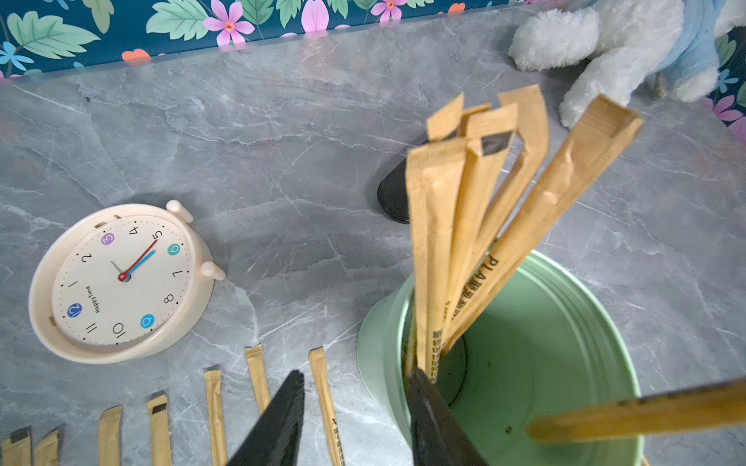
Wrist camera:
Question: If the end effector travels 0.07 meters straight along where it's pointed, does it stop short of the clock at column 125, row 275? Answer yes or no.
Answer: Yes.

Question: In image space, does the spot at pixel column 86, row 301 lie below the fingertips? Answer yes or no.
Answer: No.

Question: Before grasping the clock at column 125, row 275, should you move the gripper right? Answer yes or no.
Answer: No.

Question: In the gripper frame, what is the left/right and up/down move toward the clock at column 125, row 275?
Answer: Left: 0.201 meters, down: 0.042 meters.

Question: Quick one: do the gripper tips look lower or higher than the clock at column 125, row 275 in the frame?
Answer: Lower.

